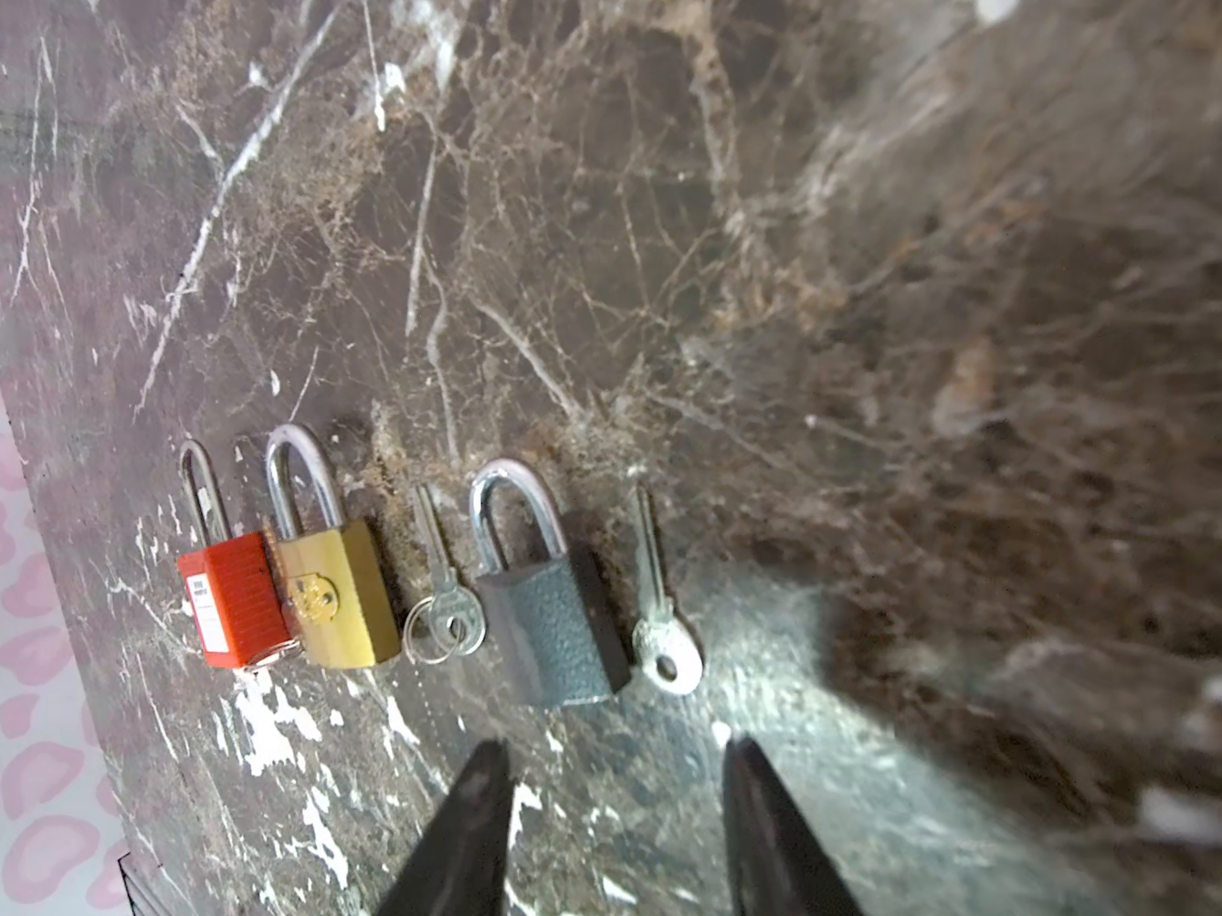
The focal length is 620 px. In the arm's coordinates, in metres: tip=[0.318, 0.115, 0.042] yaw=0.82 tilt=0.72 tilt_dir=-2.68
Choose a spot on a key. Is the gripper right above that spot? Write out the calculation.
Key: at (668, 653)
Going straight down, the gripper lands at: (711, 672)
Error right in the picture ≈ -0.010 m
Error up in the picture ≈ 0.000 m
Picture right, in the arm's axes = (cos(yaw), sin(yaw)) = (cos(0.82), sin(0.82)) = (0.682, 0.731)
Picture up, in the arm's axes = (-sin(yaw), cos(yaw)) = (-0.731, 0.682)
Move = error right × picture right + error up × picture up = -0.010 × (0.682, 0.731) + 0.000 × (-0.731, 0.682) = (-0.007, -0.007) m
New position = tip + move = (0.318, 0.115) + (-0.007, -0.007) = (0.311, 0.108) m
Length of the move = √((-0.007)² + (-0.007)²) = 0.010 m
Lined up (within 0.02 m)? 0.010 < 0.02, so yes
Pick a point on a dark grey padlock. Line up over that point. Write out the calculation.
Dark grey padlock: at (553, 622)
Going straight down, the gripper lands at: (711, 672)
Error right in the picture ≈ -0.030 m
Error up in the picture ≈ 0.005 m
Picture right, in the arm's axes = (cos(yaw), sin(yaw)) = (cos(0.82), sin(0.82)) = (0.682, 0.731)
Picture up, in the arm's axes = (-sin(yaw), cos(yaw)) = (-0.731, 0.682)
Move = error right × picture right + error up × picture up = -0.030 × (0.682, 0.731) + 0.005 × (-0.731, 0.682) = (-0.024, -0.019) m
New position = tip + move = (0.318, 0.115) + (-0.024, -0.019) = (0.294, 0.096) m
Length of the move = √((-0.024)² + (-0.019)²) = 0.031 m
Lined up already (within 0.02 m)? 0.031 ≥ 0.02, so no
